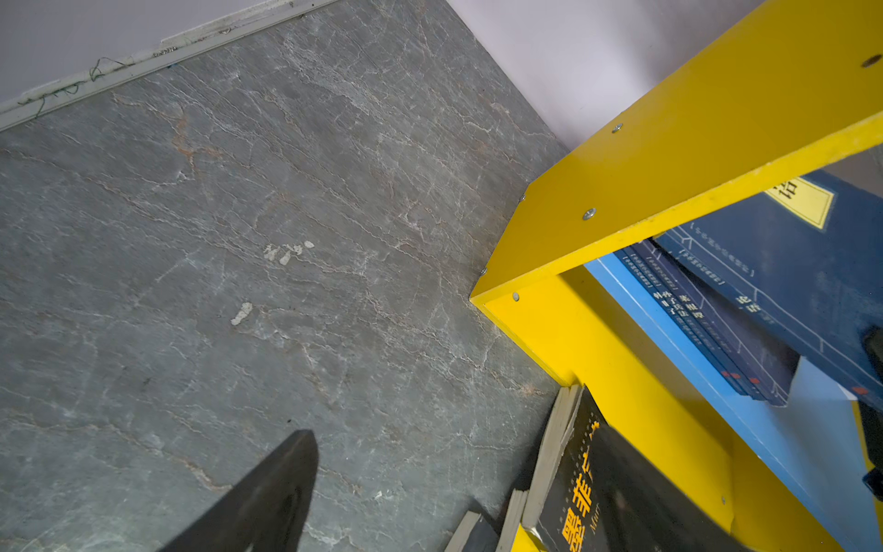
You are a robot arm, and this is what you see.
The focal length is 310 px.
> Which direction, right or left, in the camera's frame, would you tell someone to slide the gripper so it sits level with the navy book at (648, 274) side to side?
Right.
> After a horizontal flip of this photo, the navy book would be on which side of the gripper: left or right?
Left.
